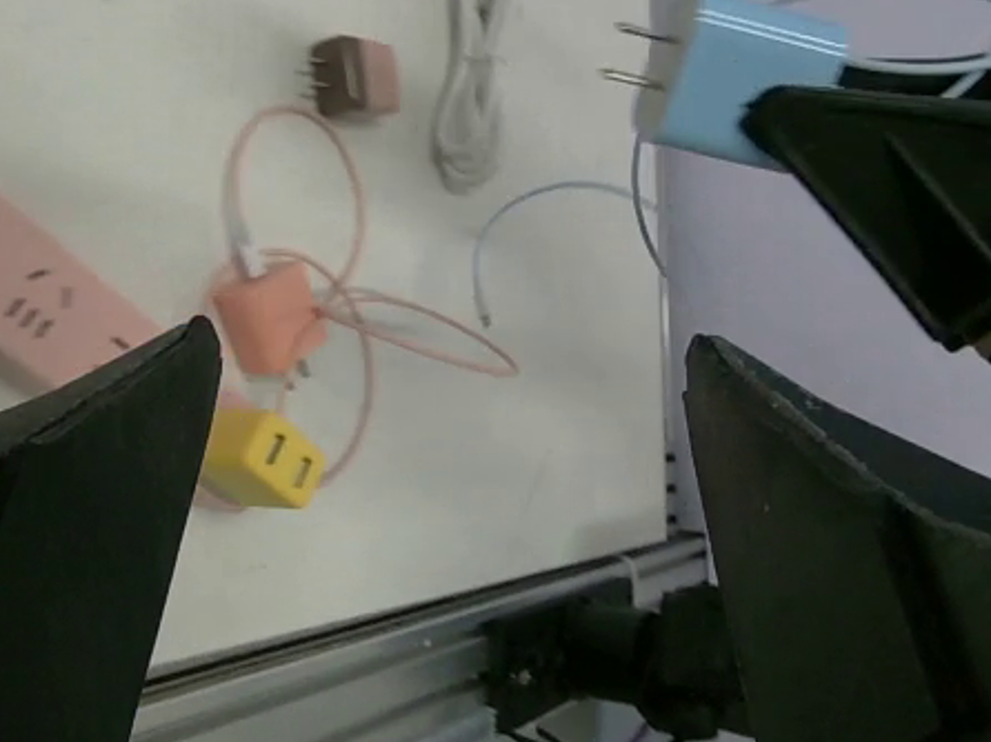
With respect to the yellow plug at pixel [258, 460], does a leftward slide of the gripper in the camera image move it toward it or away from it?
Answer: toward it
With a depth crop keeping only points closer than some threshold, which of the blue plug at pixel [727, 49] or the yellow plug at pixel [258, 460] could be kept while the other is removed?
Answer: the blue plug
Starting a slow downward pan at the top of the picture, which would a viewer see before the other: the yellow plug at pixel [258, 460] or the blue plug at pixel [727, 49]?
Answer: the blue plug
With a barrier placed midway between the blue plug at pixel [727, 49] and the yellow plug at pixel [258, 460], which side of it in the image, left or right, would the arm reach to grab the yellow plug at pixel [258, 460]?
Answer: left
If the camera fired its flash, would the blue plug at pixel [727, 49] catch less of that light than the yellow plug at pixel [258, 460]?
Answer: no
